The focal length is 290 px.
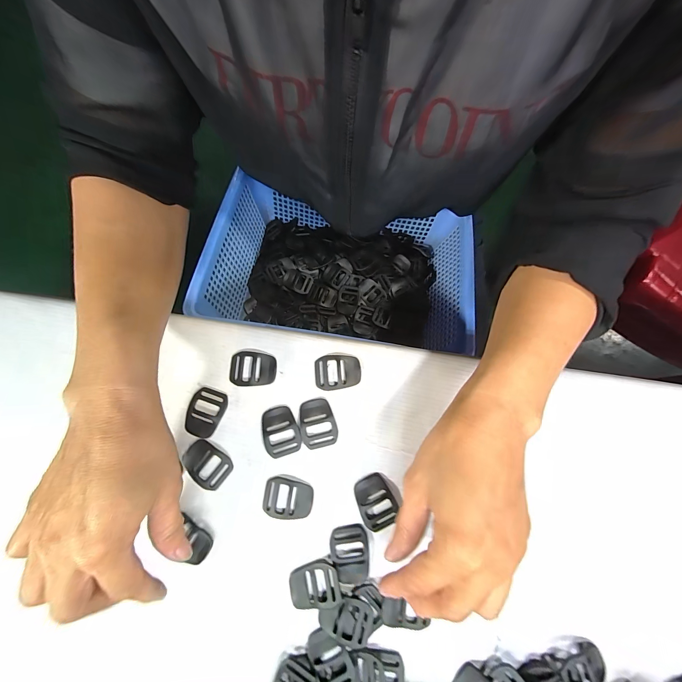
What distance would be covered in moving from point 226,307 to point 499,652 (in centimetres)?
40.0

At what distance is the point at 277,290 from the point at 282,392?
191 mm

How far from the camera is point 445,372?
0.246 meters

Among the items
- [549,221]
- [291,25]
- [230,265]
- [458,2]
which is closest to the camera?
[458,2]

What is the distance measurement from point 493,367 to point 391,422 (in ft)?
0.317

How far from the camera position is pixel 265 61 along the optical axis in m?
0.166

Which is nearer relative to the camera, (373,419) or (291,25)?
(291,25)

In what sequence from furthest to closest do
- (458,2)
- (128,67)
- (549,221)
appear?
(549,221), (128,67), (458,2)

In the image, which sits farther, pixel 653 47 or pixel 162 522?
pixel 162 522

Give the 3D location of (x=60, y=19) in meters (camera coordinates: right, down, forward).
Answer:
(-0.154, -0.176, 0.160)

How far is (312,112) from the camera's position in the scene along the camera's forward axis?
188mm

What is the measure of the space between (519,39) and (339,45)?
87 millimetres

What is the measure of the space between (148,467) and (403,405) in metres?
0.181

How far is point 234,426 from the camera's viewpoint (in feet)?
0.787

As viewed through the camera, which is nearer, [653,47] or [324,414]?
[653,47]

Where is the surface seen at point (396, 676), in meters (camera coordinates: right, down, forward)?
(0.040, 0.243, 0.212)

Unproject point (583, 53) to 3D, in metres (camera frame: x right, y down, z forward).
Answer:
(0.117, -0.139, 0.141)

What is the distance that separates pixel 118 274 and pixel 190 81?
13.3 centimetres

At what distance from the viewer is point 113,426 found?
6.36 inches

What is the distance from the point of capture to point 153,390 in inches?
7.30

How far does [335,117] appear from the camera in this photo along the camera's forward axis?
0.186 metres

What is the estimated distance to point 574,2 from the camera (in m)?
0.124

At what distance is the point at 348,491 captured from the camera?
232 mm
